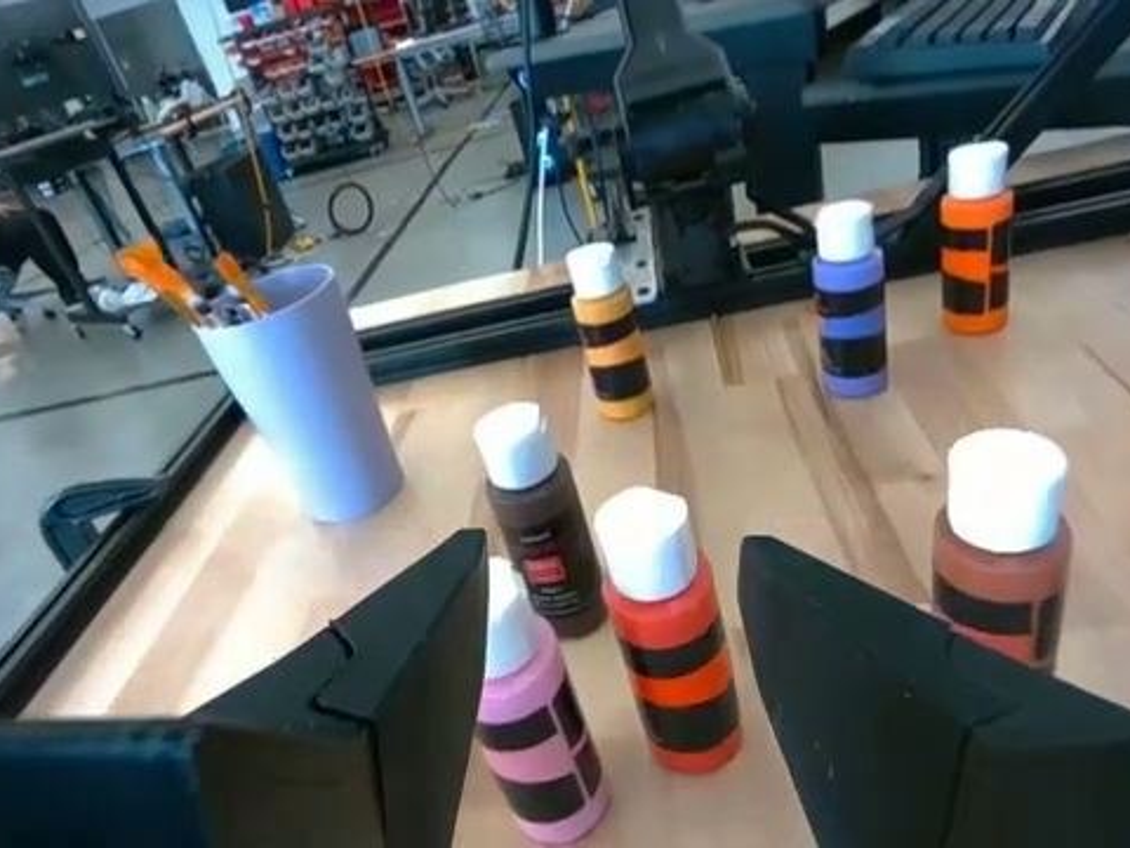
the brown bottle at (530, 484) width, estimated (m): 0.032
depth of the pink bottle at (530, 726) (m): 0.214
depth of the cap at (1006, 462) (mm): 196
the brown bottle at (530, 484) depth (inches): 11.0
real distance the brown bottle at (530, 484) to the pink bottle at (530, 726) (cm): 9.1
